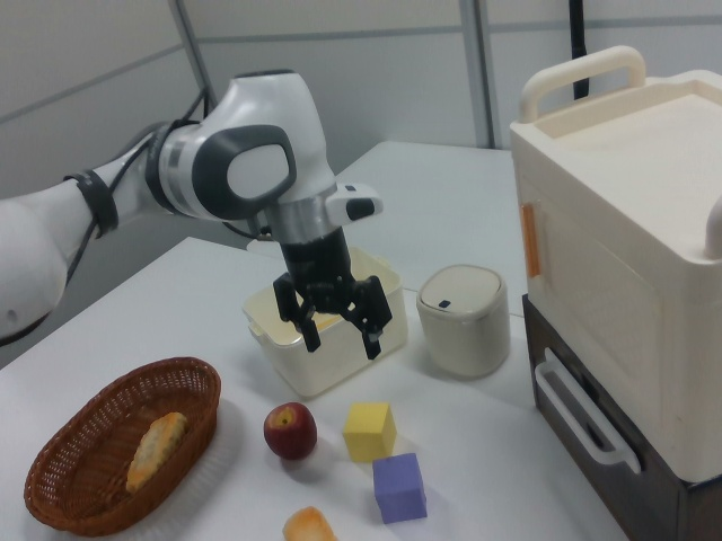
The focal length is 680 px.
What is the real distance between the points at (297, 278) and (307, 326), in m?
0.10
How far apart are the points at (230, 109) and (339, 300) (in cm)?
25.1
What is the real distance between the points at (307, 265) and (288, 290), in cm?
8.9
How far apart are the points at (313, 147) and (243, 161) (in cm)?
9.5
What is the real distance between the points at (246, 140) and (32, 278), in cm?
23.0
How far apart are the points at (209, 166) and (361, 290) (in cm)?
22.7
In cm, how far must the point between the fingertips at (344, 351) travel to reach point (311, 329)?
5.1
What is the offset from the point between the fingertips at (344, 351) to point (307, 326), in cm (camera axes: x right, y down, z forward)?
-4.7, -3.0, 0.6
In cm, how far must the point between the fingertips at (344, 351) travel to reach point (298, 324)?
6.7
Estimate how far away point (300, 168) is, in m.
0.71
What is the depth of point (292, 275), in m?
0.78
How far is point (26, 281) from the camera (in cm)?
52.6
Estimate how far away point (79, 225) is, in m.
0.66
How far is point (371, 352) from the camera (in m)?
0.81
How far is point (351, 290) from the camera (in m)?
0.79
